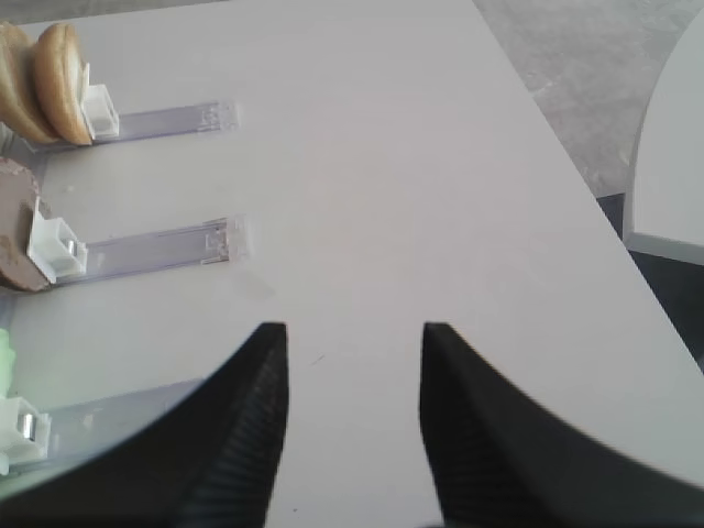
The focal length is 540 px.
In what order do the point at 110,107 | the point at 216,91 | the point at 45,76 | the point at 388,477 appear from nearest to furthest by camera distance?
the point at 388,477
the point at 45,76
the point at 110,107
the point at 216,91

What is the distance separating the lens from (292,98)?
20.12 inches

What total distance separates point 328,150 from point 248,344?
376 mm

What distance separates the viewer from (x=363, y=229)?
0.41 m

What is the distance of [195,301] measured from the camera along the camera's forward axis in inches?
14.72

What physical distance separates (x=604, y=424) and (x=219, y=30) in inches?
20.47

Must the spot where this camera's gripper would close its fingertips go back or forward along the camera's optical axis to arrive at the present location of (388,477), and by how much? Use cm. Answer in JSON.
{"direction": "forward", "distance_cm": 18.0}

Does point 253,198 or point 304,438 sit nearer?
point 304,438

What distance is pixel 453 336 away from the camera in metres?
0.11

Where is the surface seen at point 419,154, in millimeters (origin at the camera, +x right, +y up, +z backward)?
(55, 80, -461)

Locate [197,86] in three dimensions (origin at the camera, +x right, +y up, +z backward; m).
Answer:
(-0.153, 0.156, -0.523)

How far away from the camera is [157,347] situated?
1.157 ft

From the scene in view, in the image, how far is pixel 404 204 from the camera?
0.43m

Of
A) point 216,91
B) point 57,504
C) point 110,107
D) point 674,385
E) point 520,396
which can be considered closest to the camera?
point 57,504

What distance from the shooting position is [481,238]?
0.41 metres

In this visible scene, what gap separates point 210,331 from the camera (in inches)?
14.15

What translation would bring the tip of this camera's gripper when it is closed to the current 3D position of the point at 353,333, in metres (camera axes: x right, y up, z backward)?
(-0.001, -0.033, -0.235)

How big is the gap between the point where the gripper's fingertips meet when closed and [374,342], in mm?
234

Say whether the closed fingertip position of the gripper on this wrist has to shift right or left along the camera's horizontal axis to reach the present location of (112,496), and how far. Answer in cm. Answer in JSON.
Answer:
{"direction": "left", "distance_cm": 2.5}

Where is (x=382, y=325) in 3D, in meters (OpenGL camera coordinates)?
(0.018, -0.053, -0.361)

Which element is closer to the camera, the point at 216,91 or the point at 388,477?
the point at 388,477

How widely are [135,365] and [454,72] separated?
0.39 m

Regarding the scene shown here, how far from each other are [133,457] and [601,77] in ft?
6.75

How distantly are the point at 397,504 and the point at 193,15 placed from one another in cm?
54.1

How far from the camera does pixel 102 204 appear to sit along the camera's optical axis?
0.43 metres

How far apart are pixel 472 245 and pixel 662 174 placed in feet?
0.83

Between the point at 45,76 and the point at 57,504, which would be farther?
the point at 45,76
